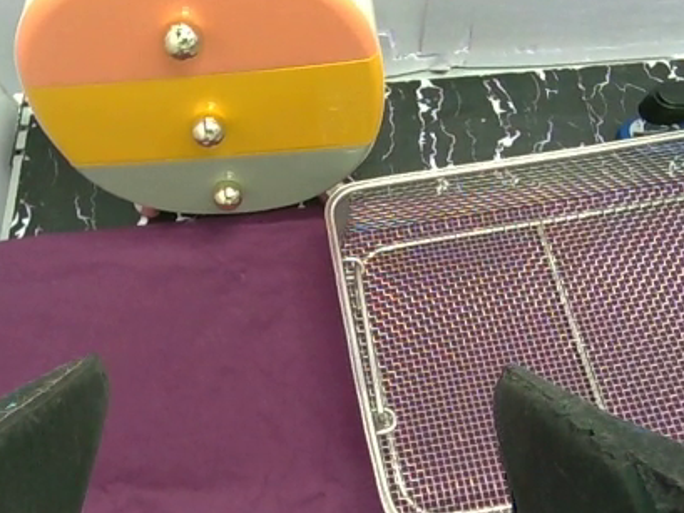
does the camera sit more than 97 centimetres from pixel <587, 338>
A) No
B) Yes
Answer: A
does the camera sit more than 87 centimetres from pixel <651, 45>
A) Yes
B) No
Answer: B
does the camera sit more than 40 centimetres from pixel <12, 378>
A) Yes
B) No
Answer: A
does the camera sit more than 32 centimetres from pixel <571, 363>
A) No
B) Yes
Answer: B
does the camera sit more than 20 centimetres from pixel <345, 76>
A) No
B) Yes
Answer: B
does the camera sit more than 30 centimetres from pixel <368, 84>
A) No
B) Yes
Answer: B
